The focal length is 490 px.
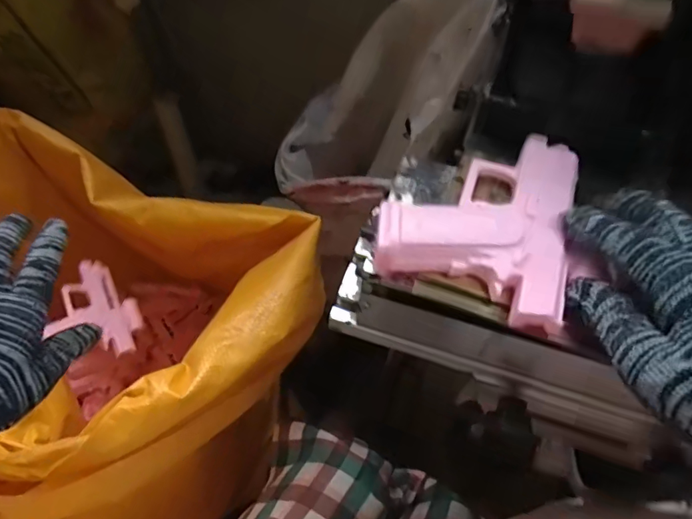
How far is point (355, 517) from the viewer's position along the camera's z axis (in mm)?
465

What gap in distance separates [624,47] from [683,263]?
0.140 metres

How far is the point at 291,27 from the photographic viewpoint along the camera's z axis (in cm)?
130.4

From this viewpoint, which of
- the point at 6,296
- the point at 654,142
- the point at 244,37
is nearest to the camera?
the point at 6,296

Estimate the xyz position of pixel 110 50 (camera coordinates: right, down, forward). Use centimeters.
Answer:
(-50.7, -44.7, 101.6)

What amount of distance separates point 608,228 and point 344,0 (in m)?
1.313

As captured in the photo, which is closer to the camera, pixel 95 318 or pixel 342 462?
pixel 342 462

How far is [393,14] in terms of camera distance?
0.775 metres

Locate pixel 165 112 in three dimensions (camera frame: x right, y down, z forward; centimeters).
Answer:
(-44.2, -35.8, 116.9)

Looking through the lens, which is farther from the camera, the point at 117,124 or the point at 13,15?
the point at 117,124

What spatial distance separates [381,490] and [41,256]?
38.1cm

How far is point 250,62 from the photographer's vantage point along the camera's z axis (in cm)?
124.8

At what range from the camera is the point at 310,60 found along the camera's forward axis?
1.356m

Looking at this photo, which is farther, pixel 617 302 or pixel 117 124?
pixel 117 124

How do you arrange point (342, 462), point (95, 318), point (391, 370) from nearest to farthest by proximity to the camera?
point (342, 462) → point (95, 318) → point (391, 370)

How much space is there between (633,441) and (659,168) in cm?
20.1

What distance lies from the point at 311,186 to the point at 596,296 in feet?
1.717

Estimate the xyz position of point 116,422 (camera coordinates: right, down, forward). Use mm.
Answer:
(-182, 129, 376)

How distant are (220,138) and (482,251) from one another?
110.4cm

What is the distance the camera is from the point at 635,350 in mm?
228

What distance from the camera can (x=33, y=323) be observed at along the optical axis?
11.38 inches

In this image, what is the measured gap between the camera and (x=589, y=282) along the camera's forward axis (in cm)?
26.8

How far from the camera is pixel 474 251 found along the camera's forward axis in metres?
0.286
